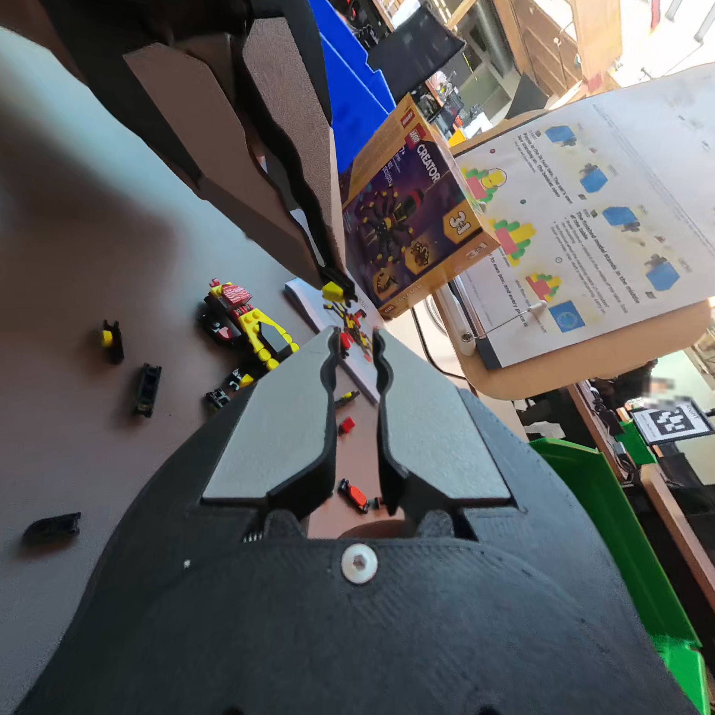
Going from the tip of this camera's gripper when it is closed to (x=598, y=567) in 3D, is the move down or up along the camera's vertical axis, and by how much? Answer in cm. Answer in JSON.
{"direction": "down", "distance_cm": 5.1}

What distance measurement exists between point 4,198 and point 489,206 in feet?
1.372

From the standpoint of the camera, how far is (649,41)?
4457 millimetres

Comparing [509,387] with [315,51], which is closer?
[315,51]

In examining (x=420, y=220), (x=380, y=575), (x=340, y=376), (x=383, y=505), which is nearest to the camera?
(x=380, y=575)

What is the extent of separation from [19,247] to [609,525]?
2.059ft

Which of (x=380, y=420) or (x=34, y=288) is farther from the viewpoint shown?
(x=34, y=288)

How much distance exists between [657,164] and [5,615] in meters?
0.596

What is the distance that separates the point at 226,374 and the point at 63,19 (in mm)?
149

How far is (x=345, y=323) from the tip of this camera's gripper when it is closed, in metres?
0.143

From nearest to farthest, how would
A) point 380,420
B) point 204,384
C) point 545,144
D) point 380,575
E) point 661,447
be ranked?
point 380,575 → point 380,420 → point 204,384 → point 545,144 → point 661,447

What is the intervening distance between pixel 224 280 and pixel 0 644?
191 millimetres

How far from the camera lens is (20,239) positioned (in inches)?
5.57

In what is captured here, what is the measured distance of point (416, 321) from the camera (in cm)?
42.4

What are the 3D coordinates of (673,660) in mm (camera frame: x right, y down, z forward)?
(320, 307, 304)

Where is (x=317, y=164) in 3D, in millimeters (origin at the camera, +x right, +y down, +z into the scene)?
(-17, -83, 129)

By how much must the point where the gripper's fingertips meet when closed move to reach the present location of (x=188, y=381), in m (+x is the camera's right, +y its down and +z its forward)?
(-0.094, 0.027, 0.015)

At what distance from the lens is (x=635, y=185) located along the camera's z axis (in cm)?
33.5

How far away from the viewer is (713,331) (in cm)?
459.5

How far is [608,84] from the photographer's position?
4878 millimetres

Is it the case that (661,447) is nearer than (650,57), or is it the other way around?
(661,447)

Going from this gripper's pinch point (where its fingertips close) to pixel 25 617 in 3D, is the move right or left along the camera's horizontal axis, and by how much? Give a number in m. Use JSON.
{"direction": "left", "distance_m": 0.108}

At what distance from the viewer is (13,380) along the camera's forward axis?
12.0cm

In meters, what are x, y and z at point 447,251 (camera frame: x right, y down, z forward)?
(0.085, -0.100, 0.285)

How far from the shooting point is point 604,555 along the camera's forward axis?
2.17 inches

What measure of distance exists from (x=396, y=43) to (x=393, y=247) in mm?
1651

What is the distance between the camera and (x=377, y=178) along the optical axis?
0.349 metres
